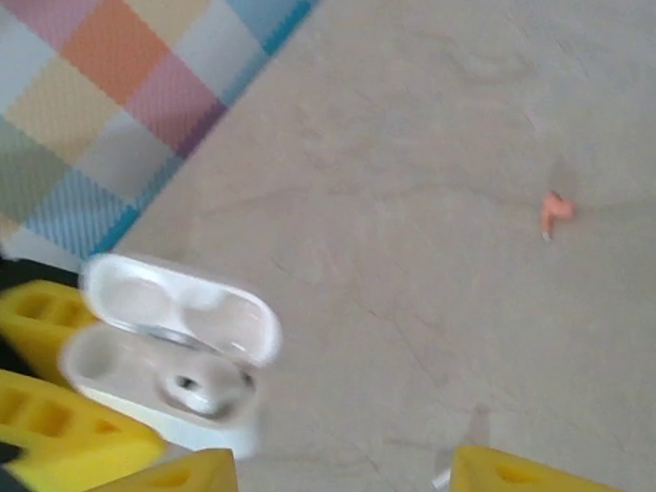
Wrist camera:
Input: Tell me the distance between the camera and the pinkish-orange earbud @ (555,211). I need it in centimeters.
Output: It's 38.2 cm away.
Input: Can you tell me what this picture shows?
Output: An open white earbud case with one white earbud inside is held near yellow gripper fingers above a beige marbled surface, with a small pinkish-orange earbud lying off to the right and a checkered cloth in the upper left corner.
Input: Determine whether the spot at (446,423) is positioned farther from the camera than the spot at (559,126). True or false?
Output: false
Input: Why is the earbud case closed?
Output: It isn't closed; the case's lid is open.
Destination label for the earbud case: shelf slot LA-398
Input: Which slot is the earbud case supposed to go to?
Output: Slot LA-398
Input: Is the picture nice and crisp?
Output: No, it's rather soft and blurry, especially around the white case.
